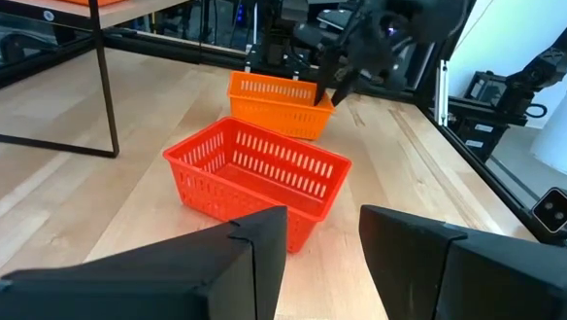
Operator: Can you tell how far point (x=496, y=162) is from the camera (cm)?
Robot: 225.4 cm.
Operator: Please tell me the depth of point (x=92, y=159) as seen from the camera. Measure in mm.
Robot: It's 358 mm away.
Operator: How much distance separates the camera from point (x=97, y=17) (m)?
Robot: 0.284 m, roughly.
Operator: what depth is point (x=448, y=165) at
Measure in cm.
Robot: 50.1 cm, roughly.
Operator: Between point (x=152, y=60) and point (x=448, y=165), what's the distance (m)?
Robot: Around 0.610 m.
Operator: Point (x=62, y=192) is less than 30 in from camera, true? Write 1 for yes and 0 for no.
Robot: 1
